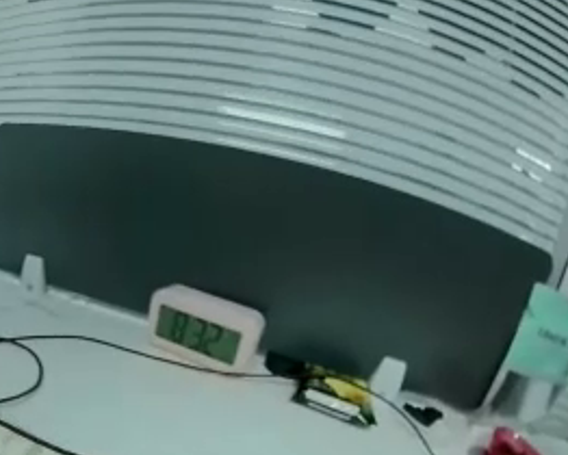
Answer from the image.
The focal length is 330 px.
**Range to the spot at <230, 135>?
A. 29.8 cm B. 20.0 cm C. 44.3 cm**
C

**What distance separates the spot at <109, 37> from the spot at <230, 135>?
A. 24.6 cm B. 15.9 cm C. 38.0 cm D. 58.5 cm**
A

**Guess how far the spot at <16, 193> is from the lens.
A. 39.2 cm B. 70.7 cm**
A

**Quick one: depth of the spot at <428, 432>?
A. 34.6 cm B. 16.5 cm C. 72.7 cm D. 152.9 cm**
A

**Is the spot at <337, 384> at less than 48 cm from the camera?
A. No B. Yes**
B

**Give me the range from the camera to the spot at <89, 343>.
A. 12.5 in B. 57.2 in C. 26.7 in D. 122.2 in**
A

